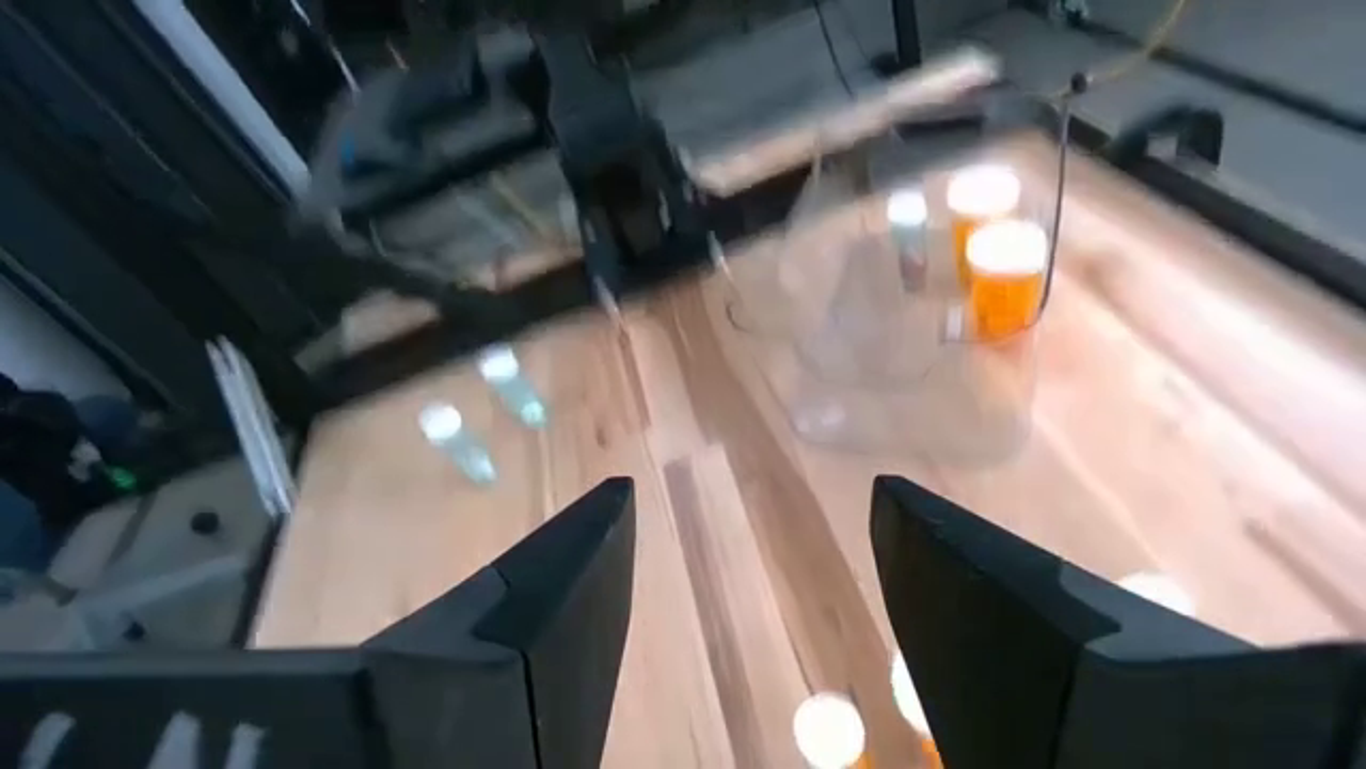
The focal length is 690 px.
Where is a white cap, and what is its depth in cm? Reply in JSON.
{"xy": [827, 725], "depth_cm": 26.6}
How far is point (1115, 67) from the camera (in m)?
2.22
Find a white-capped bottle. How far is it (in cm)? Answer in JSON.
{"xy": [500, 370], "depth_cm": 51.5}
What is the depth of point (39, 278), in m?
2.12
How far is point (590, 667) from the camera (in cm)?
7.7
